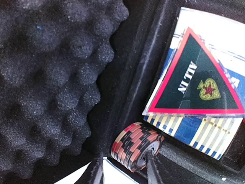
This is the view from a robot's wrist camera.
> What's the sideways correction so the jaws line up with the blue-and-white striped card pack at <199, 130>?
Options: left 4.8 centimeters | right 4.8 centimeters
right 4.8 centimeters
